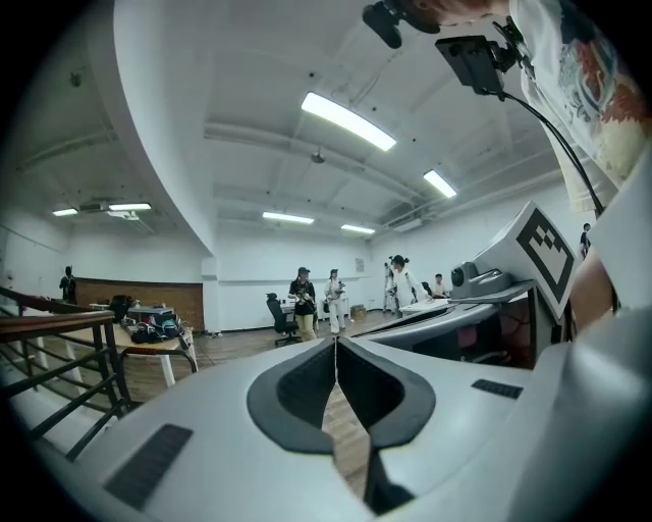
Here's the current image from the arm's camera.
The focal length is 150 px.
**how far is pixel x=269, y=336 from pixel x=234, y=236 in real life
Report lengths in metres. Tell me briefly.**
It's about 3.0 meters.

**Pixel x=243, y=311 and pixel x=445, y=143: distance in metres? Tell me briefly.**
roughly 6.3 meters

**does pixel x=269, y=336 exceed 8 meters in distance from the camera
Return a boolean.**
False

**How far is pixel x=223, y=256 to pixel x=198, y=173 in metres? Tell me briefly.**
2.6 meters

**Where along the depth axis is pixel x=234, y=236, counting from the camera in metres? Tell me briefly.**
Somewhere near 4.1 meters.

